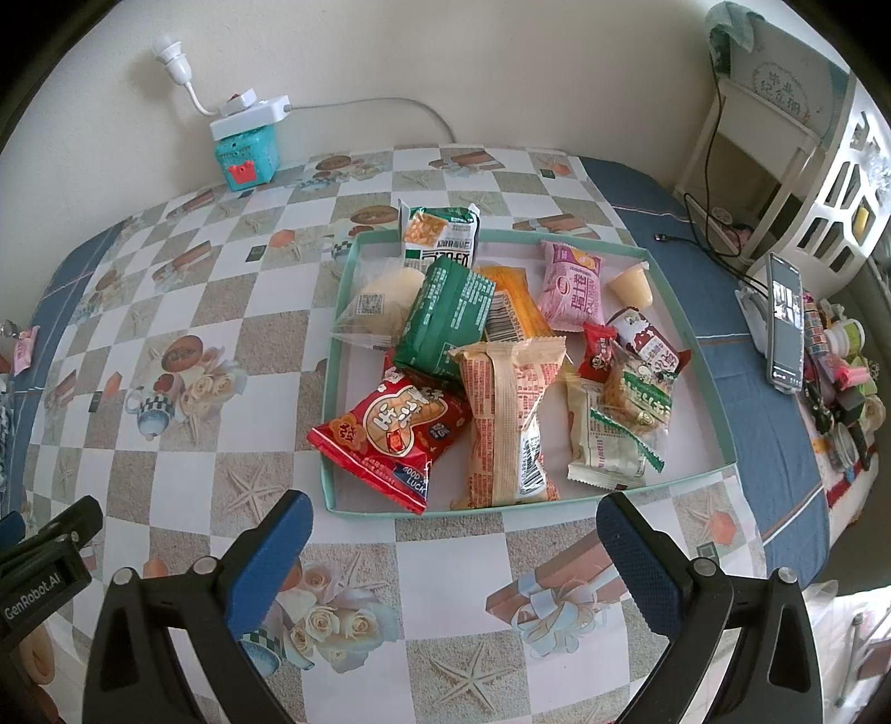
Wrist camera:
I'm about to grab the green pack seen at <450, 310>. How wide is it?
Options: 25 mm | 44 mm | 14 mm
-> 44 mm
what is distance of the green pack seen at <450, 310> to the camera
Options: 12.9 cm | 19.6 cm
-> 19.6 cm
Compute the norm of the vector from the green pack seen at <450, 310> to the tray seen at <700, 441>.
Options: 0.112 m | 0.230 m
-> 0.230 m
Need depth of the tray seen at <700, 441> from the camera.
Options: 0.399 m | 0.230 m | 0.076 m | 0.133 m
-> 0.230 m
